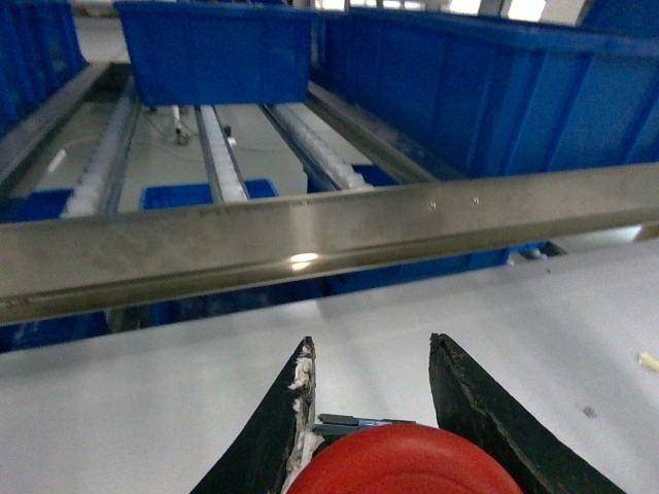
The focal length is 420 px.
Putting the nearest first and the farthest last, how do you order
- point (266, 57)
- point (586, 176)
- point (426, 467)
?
point (426, 467) < point (586, 176) < point (266, 57)

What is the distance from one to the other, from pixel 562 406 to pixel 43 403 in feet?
1.735

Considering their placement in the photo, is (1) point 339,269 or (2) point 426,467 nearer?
(2) point 426,467

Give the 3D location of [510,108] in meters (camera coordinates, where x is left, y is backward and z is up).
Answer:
(-0.186, -0.453, 0.163)

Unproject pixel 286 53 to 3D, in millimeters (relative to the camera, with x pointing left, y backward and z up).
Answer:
(100, -782, 386)

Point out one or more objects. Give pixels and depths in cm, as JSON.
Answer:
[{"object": "red button", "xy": [407, 466], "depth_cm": 6.4}]

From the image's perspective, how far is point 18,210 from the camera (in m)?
0.427

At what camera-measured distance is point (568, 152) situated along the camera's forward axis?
1.697 ft

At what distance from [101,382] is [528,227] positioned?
522mm

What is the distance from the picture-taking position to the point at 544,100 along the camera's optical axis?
456mm

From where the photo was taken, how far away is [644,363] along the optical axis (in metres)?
0.517

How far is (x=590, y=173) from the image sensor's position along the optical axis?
0.507 metres

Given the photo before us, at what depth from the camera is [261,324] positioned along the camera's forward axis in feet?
1.601

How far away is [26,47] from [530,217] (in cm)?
79.8

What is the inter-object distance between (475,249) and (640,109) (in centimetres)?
27.1

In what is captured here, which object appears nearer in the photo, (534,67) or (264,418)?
(264,418)

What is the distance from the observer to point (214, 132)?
65.6 cm

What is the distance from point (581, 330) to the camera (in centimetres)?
55.1
